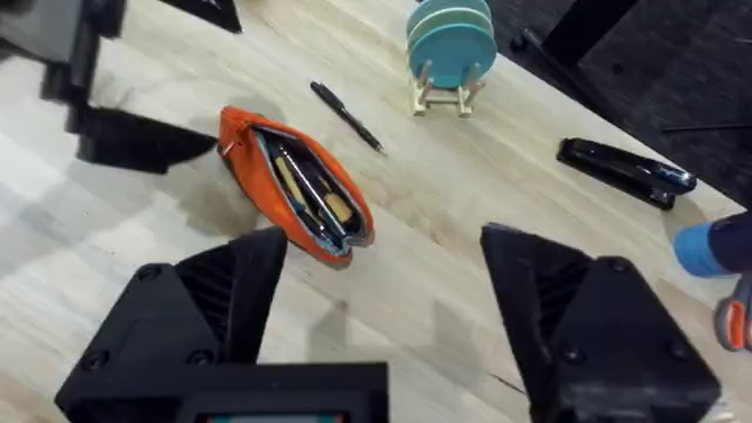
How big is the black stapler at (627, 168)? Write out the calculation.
Physical span ≈ 17.2 cm
Opposite edges: (564, 138), (682, 194)
Span in pixels = √((682 − 564)² + (194 − 138)²) = 131 px
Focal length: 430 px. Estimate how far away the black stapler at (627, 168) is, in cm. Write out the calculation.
Distance = focal length × physical span / span in pixels = 430 × 17.2 / 131 = 56.5 cm
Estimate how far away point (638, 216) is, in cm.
62.0
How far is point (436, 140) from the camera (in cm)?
60.6
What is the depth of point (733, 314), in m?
0.587
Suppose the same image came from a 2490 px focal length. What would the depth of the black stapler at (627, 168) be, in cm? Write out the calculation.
Distance = focal length × physical span / span in pixels = 2490 × 17.2 / 131 = 326.9 cm
